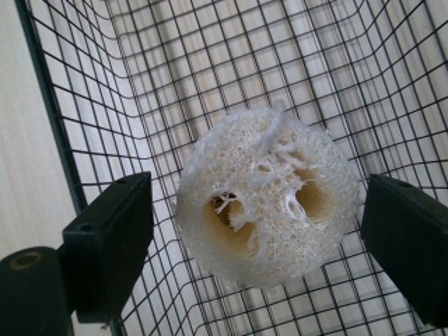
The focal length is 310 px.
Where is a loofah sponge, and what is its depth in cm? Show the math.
Position in the image: (268, 192)
Opposite edges: (192, 155), (337, 246)
Apparent size = √((337 - 192)² + (246 - 155)²) = 171 px
Real size ≈ 5.7 cm
Distance = focal length · real size / apparent size = 310 · 5.7 / 171 = 10.3 cm
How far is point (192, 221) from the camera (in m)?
0.10
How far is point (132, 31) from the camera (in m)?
0.19
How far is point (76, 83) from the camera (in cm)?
19.4
